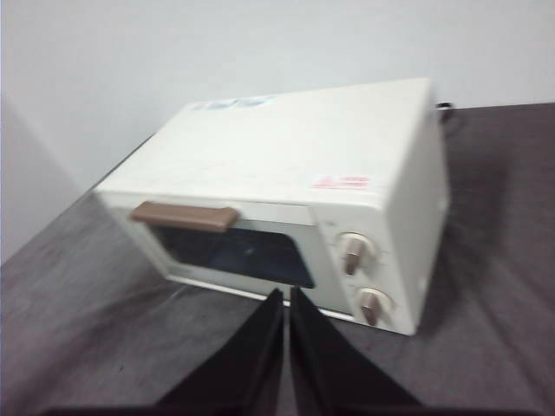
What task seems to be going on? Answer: The robot seems to be approaching a white toy-like oven, perhaps to open its door or turn a knob.
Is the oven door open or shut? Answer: The oven door looks shut.
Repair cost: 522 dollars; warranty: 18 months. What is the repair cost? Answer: 522 dollars
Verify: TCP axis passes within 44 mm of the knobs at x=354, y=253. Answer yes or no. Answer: no
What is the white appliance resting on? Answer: It is resting on a dark grey surface.
